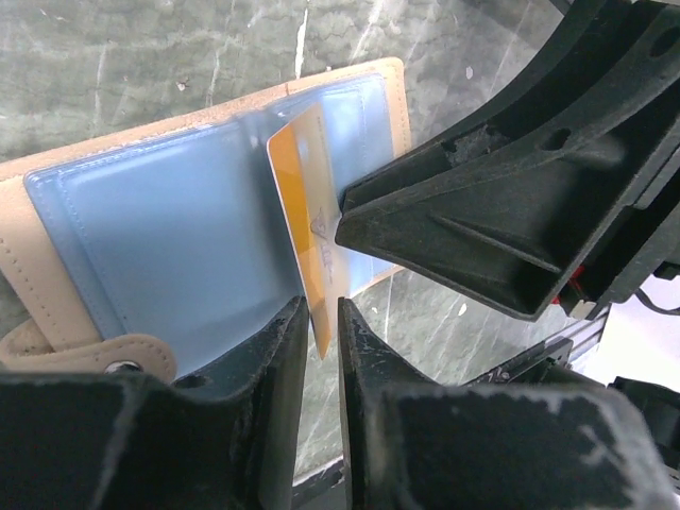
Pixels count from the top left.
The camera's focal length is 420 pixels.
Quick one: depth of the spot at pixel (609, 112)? Measured from the camera, the spot at pixel (609, 112) is 113 mm away.
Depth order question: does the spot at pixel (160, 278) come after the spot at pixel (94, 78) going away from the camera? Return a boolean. true
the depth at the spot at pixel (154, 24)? The depth of the spot at pixel (154, 24) is 118 mm.
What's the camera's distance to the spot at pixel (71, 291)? The spot at pixel (71, 291) has a depth from the camera of 122 mm.
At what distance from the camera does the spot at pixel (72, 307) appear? The camera sees the spot at pixel (72, 307) at a depth of 123 mm.
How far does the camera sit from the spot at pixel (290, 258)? Measured from the camera, the spot at pixel (290, 258) is 170 mm away.
